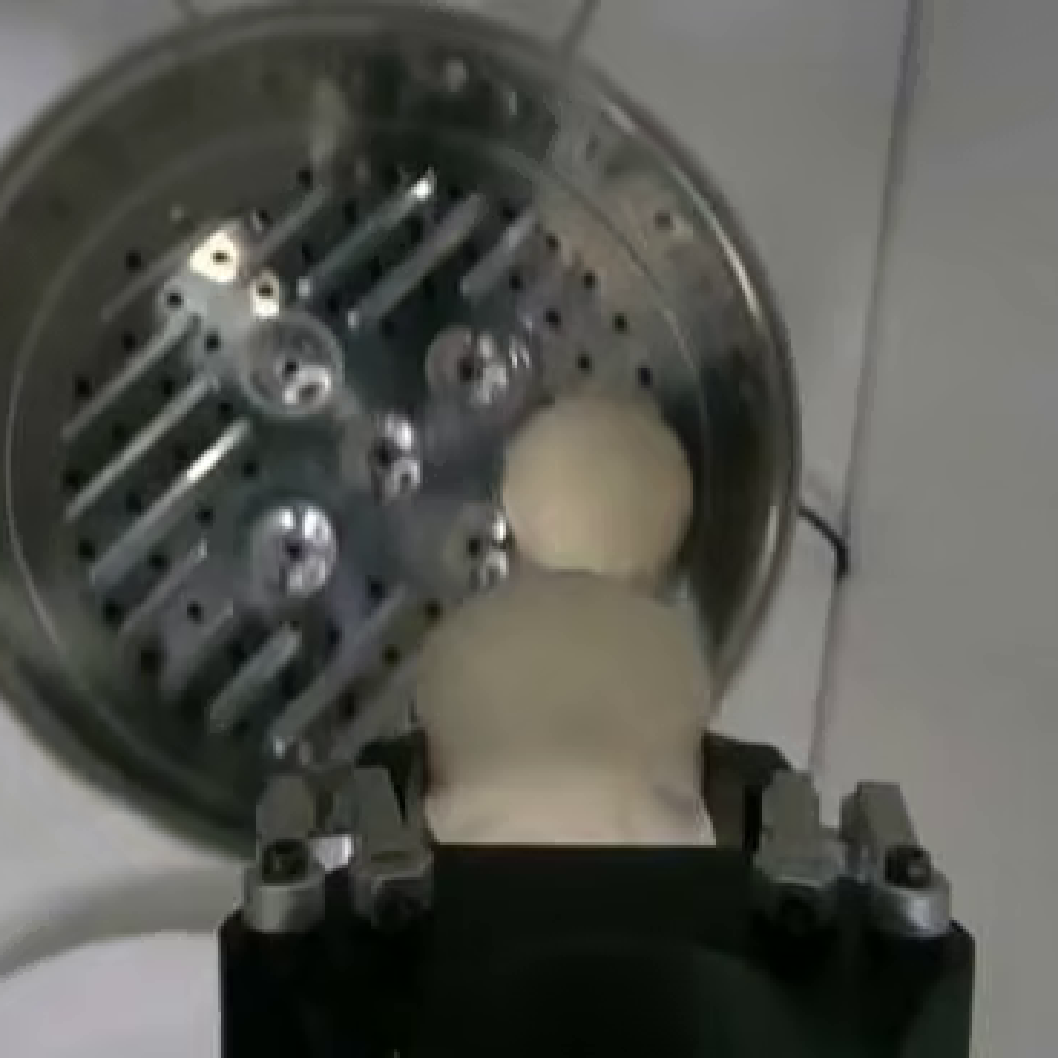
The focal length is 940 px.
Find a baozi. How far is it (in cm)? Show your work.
Pixel: (590, 478)
Edges: (504, 467), (691, 498)
Apparent size = √((691 − 504)² + (498 − 467)²) = 190 px
Actual size ≈ 7.4 cm
Depth = focal length × actual size / apparent size = 940 × 7.4 / 190 = 36.6 cm
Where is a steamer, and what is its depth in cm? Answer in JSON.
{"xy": [104, 317], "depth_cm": 36.7}
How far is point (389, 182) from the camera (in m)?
0.392
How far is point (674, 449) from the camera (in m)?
0.360
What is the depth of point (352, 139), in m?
0.389
